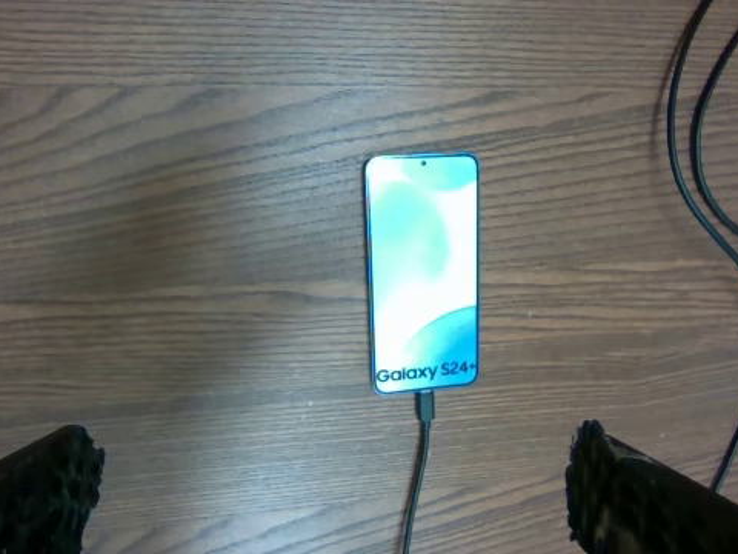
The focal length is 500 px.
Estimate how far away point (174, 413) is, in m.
0.325
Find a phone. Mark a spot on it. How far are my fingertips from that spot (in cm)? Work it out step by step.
Where the fingertips would meet: pixel (334, 454), depth ≈ 9.5 cm
Phone: pixel (422, 185), depth ≈ 31.9 cm
Forward = object depth − fingertip depth = 31.9 − 9.5 = 22.4 cm
Right of the fingertips ≈ 5.3 cm
Down from the fingertips ≈ -9.3 cm
Distance = √(forward² + right² + down²) = √(22.4² + 5.3² + (-9.3)²) = 24.8 cm
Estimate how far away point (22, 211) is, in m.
0.289
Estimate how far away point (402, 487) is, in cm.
36.4
